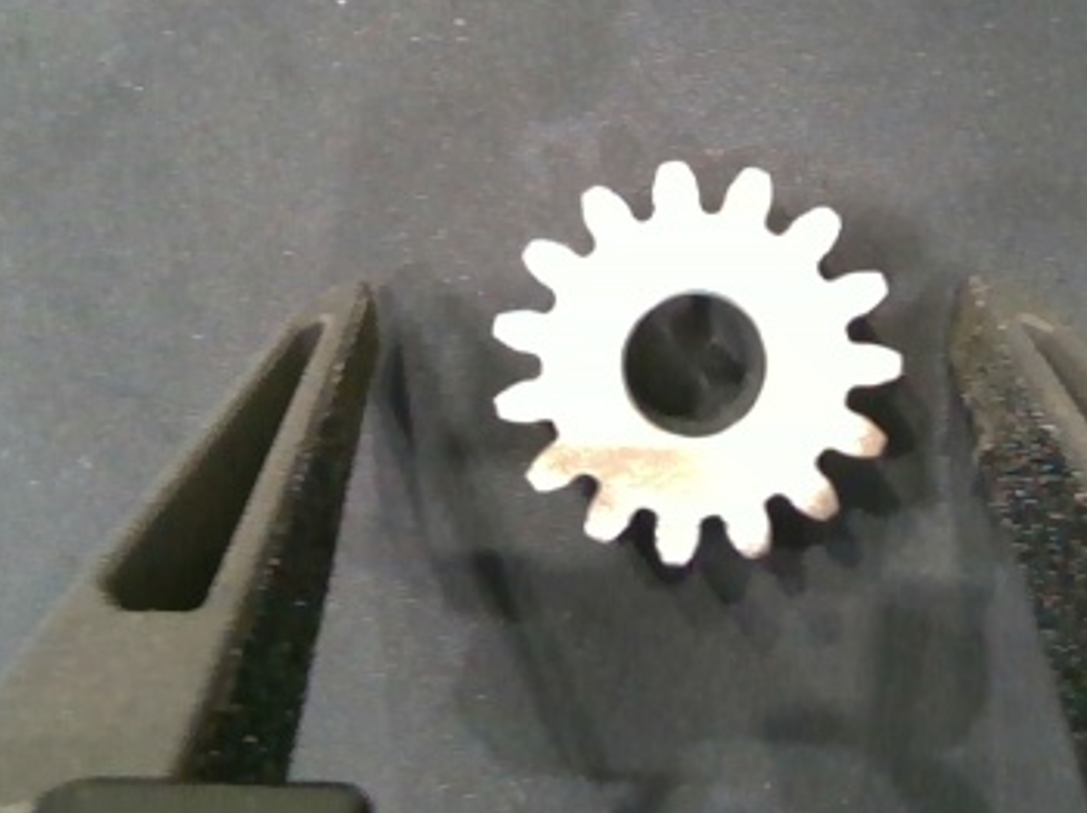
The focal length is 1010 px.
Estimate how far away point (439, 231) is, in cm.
13.4
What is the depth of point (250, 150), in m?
0.136
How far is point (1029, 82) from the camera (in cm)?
13.0
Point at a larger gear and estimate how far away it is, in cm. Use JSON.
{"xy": [691, 252], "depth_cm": 10.9}
